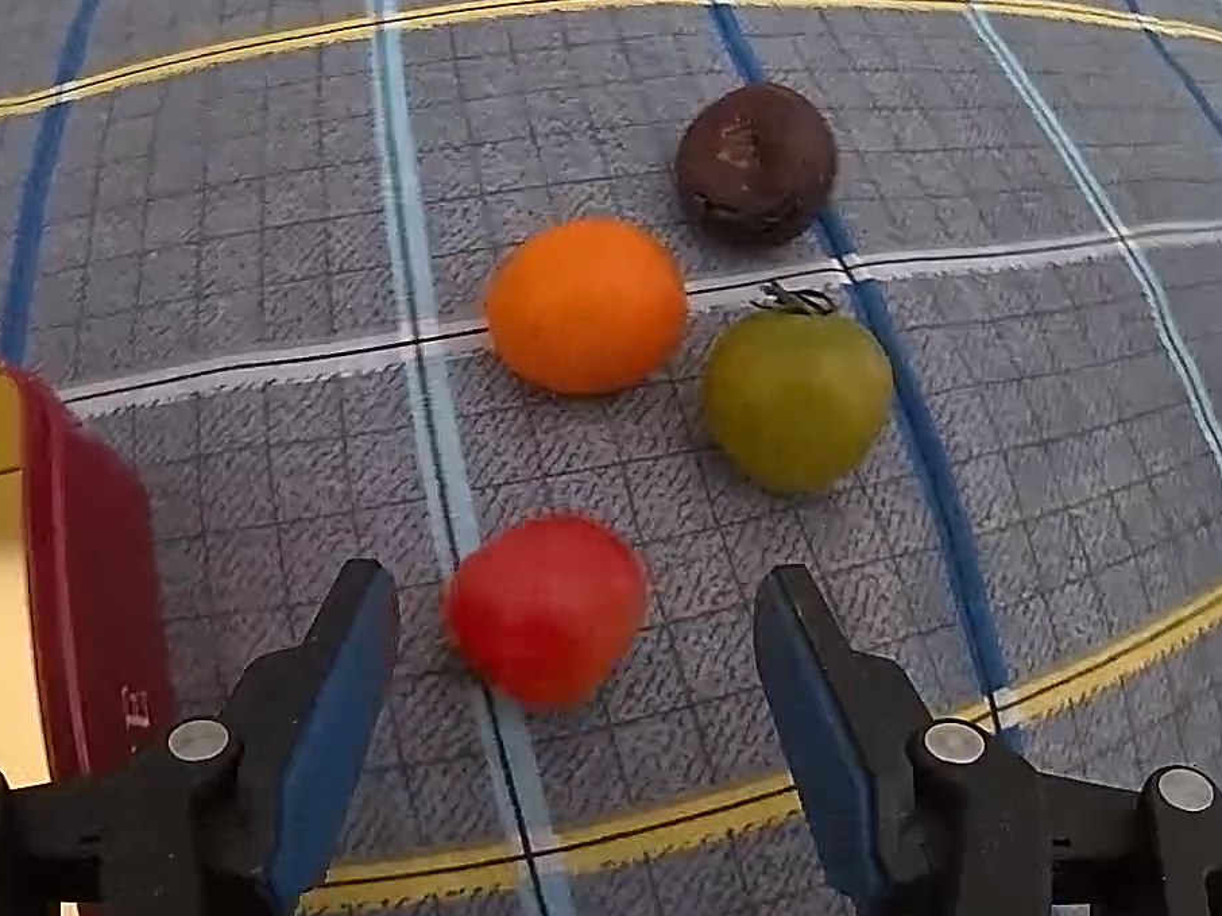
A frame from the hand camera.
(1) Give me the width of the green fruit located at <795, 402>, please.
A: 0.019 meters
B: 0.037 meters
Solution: B
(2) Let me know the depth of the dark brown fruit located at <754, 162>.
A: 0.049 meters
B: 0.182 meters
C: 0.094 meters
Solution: B
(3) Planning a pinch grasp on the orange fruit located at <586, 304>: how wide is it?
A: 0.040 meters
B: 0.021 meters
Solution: A
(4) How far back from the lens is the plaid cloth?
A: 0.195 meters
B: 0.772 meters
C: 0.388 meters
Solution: A
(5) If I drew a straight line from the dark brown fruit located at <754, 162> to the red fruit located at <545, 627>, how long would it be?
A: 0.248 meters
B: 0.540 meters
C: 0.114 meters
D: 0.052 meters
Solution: C
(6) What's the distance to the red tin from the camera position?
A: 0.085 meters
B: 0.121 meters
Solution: B
